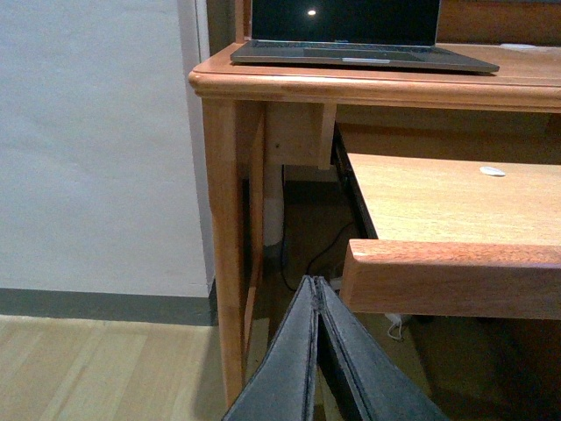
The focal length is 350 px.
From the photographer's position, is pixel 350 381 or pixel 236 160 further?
pixel 236 160

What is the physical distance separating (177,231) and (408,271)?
2.241ft

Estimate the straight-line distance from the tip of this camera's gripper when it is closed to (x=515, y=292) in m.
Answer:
0.164

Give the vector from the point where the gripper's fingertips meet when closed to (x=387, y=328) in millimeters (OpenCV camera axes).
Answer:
(296, 298, 885)

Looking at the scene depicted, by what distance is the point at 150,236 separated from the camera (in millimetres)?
813

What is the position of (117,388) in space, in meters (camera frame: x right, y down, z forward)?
(-0.381, 0.405, 0.809)

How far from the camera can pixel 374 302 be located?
209 mm

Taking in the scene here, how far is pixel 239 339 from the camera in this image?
575mm

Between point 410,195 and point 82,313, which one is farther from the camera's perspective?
point 82,313

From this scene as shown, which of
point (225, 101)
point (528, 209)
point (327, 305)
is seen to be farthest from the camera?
point (225, 101)

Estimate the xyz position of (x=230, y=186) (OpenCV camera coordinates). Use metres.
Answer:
(-0.059, -0.035, 0.422)

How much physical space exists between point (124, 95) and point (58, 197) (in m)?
0.291

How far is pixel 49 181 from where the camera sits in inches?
28.80

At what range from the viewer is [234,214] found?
44.6cm

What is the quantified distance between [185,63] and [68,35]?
0.195 metres

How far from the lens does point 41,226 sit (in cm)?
79.8

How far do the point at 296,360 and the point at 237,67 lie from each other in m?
0.356

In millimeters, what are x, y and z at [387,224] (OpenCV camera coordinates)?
(79, 7, 257)

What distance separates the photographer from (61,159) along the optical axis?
2.312 feet

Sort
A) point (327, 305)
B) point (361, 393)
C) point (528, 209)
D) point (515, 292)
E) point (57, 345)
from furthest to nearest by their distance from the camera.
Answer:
point (57, 345) > point (528, 209) > point (515, 292) > point (327, 305) > point (361, 393)

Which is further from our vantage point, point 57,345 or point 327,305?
point 57,345

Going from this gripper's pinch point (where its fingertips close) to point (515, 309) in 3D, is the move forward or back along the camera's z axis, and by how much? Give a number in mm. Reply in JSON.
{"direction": "forward", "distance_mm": 107}

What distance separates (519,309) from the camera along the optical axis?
0.683 ft

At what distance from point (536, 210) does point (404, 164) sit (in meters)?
0.122

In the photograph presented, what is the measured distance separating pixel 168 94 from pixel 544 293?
62.9 cm

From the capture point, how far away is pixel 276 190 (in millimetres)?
1021

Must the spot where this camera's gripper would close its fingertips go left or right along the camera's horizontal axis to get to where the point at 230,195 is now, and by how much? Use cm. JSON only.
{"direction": "left", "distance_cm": 6.9}
